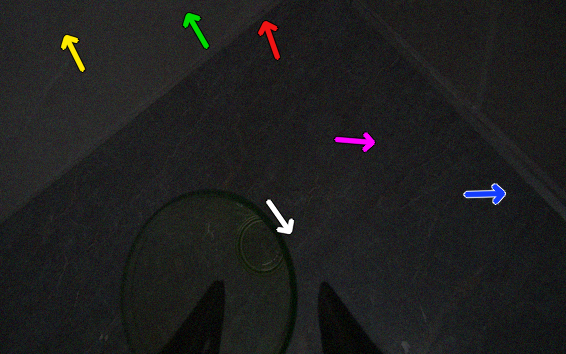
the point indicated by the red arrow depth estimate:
270 millimetres
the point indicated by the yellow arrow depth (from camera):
196 millimetres
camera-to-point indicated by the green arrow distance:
242 millimetres
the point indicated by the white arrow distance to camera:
222 millimetres
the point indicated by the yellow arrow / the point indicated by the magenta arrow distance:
331 millimetres
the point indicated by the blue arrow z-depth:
195 millimetres
